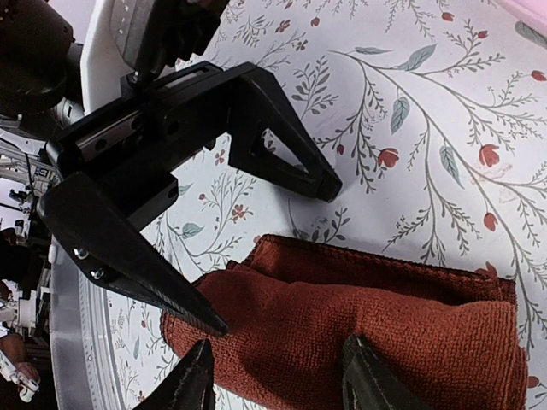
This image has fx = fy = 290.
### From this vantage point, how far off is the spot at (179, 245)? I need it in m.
0.246 meters

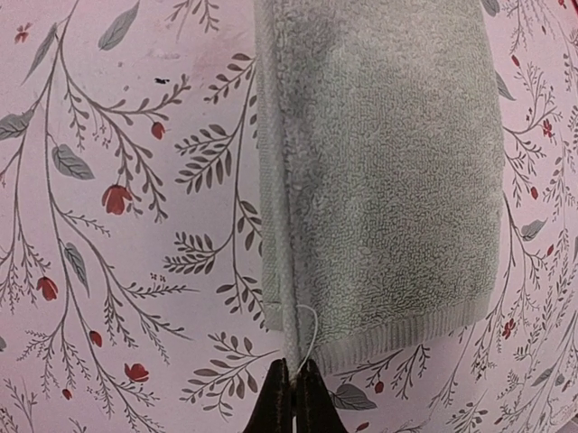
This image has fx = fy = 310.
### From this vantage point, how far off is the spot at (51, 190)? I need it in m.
0.103 meters

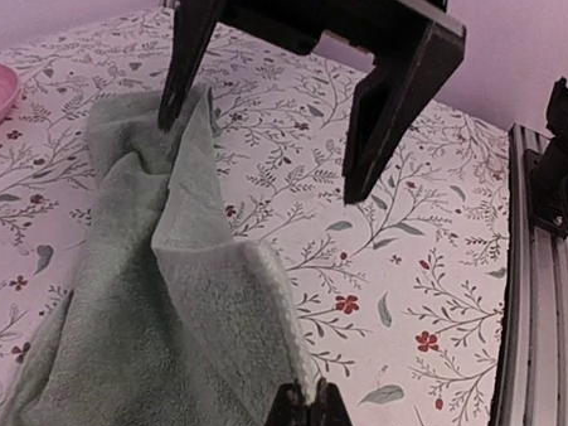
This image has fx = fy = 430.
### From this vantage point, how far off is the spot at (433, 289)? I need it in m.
0.321 meters

